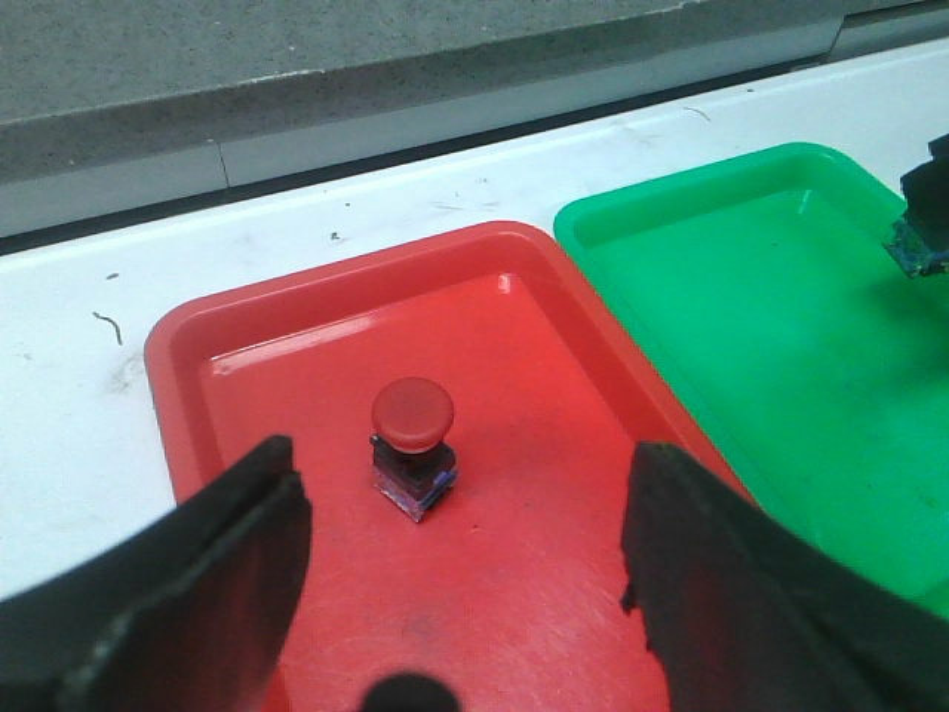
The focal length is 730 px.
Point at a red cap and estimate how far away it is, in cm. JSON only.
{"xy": [412, 411], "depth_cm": 33.3}
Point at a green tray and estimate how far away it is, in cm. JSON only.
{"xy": [746, 267], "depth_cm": 52.1}
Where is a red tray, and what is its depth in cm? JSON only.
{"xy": [490, 597], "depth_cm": 35.5}
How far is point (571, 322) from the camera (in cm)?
45.5
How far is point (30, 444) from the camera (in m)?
0.398
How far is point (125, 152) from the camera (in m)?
0.473
